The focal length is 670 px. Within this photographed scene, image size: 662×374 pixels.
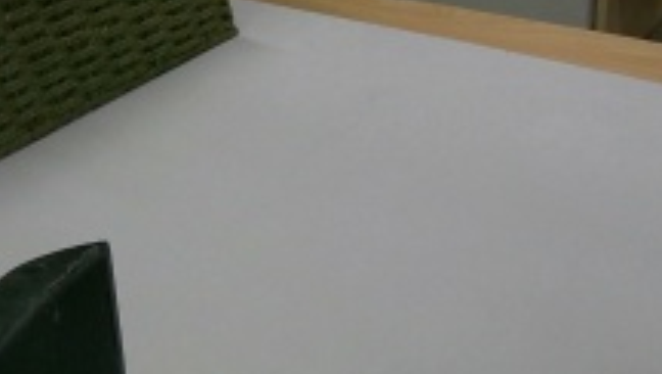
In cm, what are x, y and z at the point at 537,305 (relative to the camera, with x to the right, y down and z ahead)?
(8.8, 5.0, 27.4)

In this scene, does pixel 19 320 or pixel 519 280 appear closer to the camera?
pixel 19 320

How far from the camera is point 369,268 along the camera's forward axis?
31.1 centimetres

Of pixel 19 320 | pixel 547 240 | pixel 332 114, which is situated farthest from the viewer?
pixel 332 114

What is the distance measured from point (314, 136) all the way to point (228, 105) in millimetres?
83

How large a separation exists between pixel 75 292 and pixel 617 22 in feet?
5.47

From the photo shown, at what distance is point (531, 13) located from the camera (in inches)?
62.30

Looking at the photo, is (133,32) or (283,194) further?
(133,32)

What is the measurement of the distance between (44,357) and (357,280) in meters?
0.24

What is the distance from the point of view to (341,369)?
0.871 feet

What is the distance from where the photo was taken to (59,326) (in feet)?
0.26

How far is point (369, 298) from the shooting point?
0.29 meters

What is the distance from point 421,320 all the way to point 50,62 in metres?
0.32

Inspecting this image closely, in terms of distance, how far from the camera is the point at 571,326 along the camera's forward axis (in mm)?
262

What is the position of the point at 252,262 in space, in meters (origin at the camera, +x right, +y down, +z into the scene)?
(-0.038, 0.037, 0.329)

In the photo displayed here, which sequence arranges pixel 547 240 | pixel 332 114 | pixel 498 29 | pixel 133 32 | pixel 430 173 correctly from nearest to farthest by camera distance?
pixel 547 240 → pixel 430 173 → pixel 332 114 → pixel 133 32 → pixel 498 29

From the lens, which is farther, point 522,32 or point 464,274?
point 522,32

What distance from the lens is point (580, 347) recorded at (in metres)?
0.25

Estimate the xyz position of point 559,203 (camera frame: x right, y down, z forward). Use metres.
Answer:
(0.114, 0.008, 0.325)

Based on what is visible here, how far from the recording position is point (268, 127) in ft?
1.43

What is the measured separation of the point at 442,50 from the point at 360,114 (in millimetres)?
100

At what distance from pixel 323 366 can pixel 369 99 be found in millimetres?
218

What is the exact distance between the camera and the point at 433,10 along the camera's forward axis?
59.7 centimetres
